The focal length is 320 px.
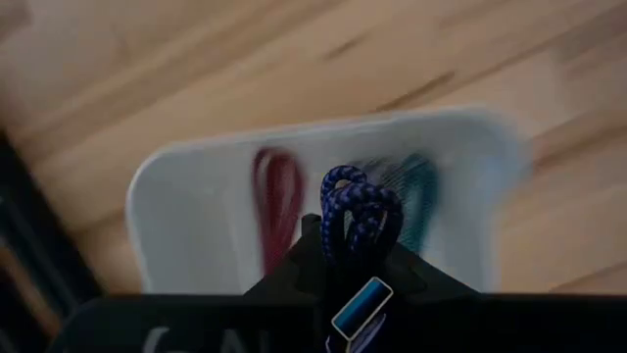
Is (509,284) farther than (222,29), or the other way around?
(509,284)

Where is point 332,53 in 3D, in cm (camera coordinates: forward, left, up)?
(17.8, -0.9, 7.1)

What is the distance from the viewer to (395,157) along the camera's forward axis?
0.181m

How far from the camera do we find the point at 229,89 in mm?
183

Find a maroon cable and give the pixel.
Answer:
[276,197]

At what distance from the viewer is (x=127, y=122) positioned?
189 millimetres

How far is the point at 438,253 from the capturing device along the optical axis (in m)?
0.193

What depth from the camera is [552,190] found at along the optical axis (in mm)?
188

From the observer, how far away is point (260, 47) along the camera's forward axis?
17.8 cm

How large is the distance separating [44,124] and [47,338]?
5.84 inches

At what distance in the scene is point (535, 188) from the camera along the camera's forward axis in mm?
188

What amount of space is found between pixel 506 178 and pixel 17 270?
317 mm

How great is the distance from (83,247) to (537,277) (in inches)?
11.48

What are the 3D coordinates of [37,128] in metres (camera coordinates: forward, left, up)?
(0.191, 0.169, 0.031)

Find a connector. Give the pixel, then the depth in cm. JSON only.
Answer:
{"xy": [361, 306], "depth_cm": 7.1}

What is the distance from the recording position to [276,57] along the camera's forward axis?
0.179m

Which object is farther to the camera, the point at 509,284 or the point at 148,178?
the point at 509,284

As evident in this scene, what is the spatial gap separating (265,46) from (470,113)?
0.122m
